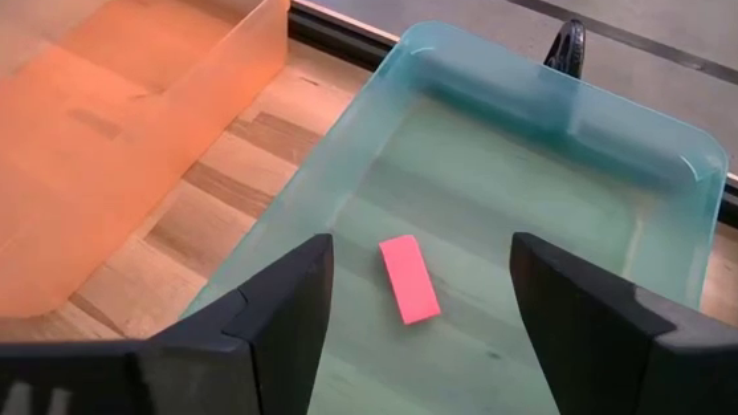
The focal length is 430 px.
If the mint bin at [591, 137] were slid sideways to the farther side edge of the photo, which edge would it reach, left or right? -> Left.
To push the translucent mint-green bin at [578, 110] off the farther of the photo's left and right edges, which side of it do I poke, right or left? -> Right.
